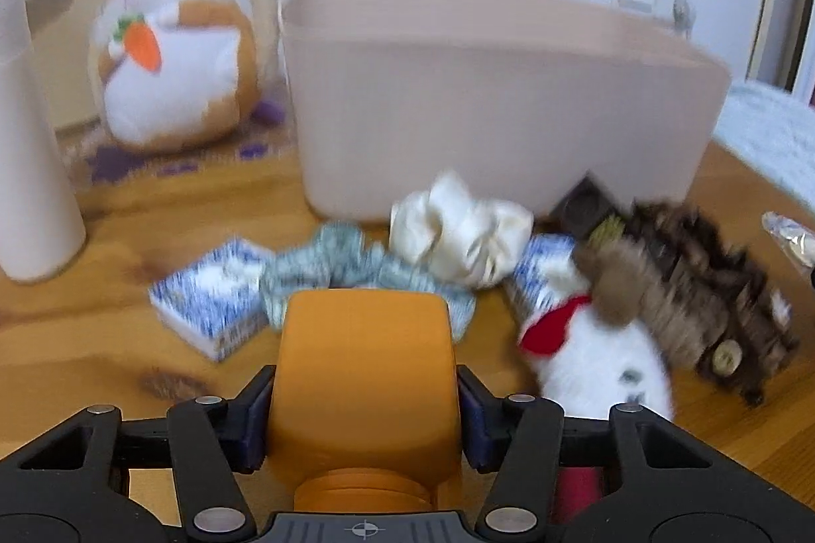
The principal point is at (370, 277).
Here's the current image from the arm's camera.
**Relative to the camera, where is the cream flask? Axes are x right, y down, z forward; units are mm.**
[-189, -71, 200]

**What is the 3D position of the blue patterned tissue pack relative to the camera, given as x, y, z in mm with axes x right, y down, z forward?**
[-74, 20, 223]

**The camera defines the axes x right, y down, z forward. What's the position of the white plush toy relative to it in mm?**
[84, 37, 161]

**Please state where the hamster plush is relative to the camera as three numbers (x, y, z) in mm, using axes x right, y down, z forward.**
[-132, -150, 315]

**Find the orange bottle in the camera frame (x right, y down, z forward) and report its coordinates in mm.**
[-1, 30, 118]

